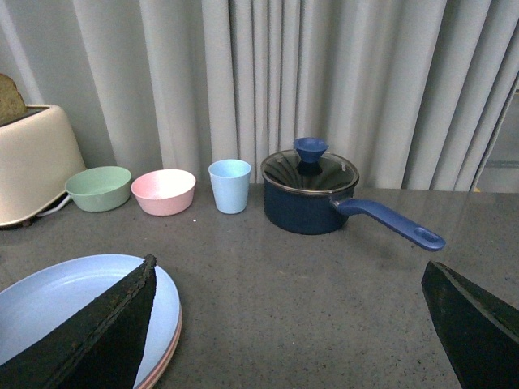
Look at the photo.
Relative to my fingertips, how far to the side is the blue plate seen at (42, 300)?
Left: 28.3 cm.
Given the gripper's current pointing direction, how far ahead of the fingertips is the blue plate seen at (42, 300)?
20.8 cm.
